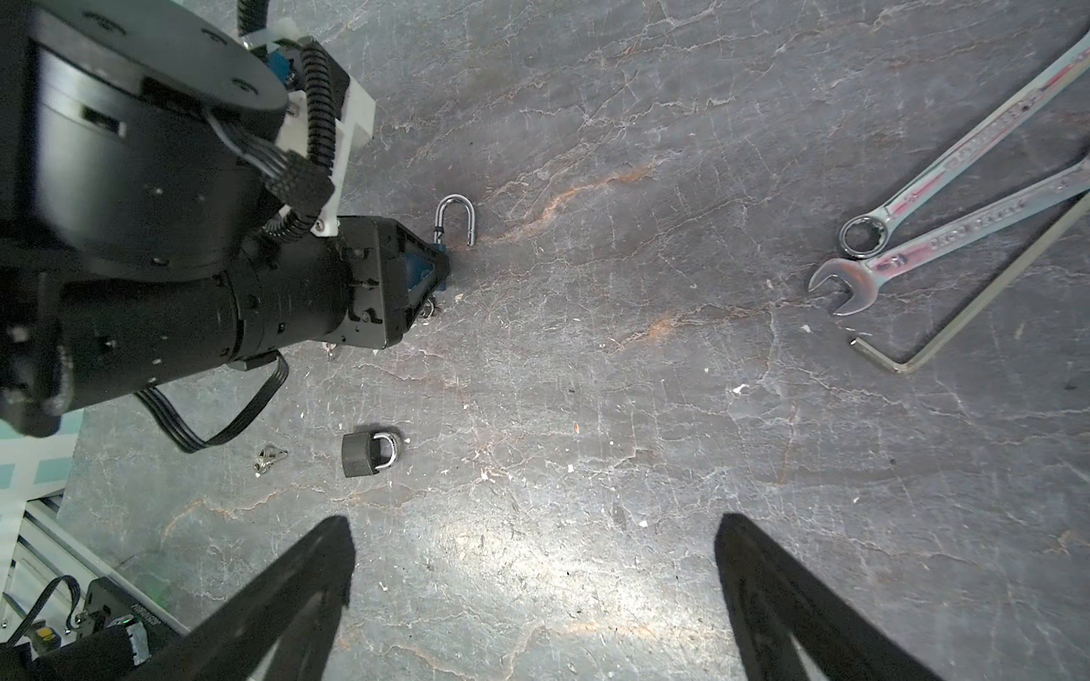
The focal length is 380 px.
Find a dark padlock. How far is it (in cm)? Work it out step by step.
Pixel: (361, 453)
Opposite edges: (341, 453), (400, 447)
Size in pixels = √((400 - 341)² + (453 - 447)²) = 59 px
Actual size ≈ 4.9 cm
Distance from the camera = focal length · actual size / size in pixels = 380 · 4.9 / 59 = 31.6 cm
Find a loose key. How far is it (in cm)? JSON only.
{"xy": [270, 458], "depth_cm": 35.1}
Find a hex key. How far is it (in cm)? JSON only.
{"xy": [974, 309], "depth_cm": 18.7}
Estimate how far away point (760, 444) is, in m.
0.215
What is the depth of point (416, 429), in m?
0.299
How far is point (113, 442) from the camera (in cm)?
45.1
